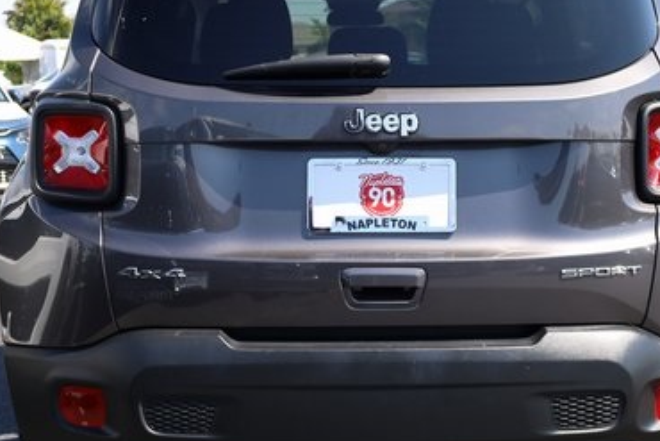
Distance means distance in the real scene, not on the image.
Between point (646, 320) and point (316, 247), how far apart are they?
81 cm

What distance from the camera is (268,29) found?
311 cm

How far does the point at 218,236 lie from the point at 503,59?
804 mm

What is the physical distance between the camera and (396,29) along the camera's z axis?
3097 millimetres

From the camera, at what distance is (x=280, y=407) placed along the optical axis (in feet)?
9.63

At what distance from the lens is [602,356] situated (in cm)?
297

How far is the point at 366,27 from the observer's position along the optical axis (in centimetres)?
309

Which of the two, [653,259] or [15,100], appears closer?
[653,259]

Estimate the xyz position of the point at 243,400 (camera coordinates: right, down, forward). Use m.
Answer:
(-0.20, 0.41, 2.94)

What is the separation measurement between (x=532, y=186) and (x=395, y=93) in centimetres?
39

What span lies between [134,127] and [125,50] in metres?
0.20

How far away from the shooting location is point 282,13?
10.2 ft

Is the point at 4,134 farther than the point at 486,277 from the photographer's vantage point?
Yes

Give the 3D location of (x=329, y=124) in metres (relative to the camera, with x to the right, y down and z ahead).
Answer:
(0.00, -0.23, 3.00)

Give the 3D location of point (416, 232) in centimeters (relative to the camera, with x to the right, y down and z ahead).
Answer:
(20, 3, 298)

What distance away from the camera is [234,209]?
299cm

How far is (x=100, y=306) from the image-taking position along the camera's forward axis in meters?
3.02

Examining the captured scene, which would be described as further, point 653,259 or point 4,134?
point 4,134

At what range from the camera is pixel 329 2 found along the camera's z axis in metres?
3.13

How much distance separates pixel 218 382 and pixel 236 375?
0.04 m

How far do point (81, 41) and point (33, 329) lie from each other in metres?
0.72
